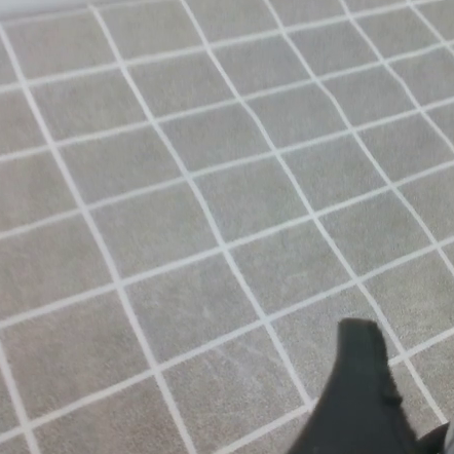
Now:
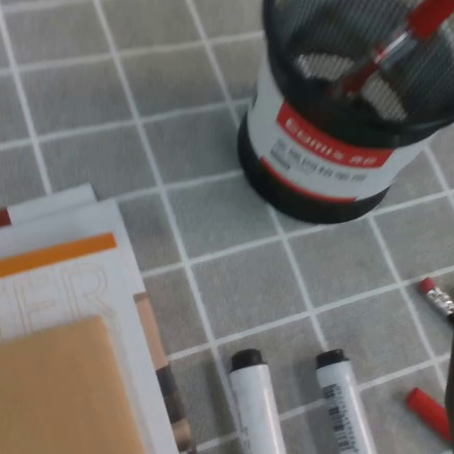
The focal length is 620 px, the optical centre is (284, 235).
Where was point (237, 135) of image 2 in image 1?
out of view
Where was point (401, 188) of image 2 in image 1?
out of view
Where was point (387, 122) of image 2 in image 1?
out of view
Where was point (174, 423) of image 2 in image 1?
out of view
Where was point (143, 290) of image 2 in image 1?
out of view
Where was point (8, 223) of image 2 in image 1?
out of view
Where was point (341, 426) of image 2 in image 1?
out of view
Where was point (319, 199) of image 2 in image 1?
out of view
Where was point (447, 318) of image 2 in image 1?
out of view
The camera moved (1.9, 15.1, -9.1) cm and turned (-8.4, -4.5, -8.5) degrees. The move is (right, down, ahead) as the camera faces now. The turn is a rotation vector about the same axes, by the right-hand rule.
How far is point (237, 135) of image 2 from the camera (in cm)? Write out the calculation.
Match in image 1: out of view, so can't triangulate
Depth by eye ≈ 32.0 cm
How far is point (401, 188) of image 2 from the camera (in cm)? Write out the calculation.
Match in image 1: out of view, so can't triangulate
Depth by eye ≈ 32.6 cm
